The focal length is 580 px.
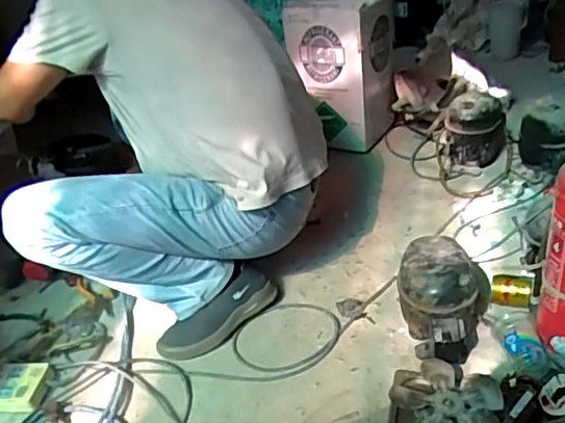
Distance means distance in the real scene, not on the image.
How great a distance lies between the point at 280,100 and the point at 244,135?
3.90 inches

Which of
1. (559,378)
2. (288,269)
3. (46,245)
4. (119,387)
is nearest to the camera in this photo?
(559,378)

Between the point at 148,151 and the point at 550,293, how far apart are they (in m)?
0.780

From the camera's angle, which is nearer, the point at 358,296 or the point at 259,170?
the point at 259,170

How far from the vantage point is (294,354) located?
1.147 m

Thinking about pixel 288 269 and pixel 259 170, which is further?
pixel 288 269

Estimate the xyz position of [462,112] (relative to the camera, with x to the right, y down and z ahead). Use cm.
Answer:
(48.6, -26.6, 156.0)

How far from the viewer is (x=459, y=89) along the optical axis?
175.0 centimetres

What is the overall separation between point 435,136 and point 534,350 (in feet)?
2.677

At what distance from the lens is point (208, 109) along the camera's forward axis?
3.662 feet

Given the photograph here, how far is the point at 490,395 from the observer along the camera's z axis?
91.7 centimetres

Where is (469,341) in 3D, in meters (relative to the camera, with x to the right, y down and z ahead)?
(0.373, 0.259, 1.121)

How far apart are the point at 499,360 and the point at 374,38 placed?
3.252 feet

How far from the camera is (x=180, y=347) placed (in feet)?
3.899

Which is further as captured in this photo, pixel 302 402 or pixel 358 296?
pixel 358 296

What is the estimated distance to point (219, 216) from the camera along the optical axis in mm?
1071

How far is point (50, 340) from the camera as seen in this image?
4.153 feet

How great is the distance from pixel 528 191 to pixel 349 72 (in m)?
0.588

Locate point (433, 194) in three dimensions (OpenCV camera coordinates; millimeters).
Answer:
(411, -45, 1569)

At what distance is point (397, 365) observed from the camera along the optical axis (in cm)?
109.8

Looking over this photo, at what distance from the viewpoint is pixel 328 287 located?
131.8 cm

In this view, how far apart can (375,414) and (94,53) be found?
803mm

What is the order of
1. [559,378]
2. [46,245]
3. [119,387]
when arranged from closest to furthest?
[559,378] → [46,245] → [119,387]
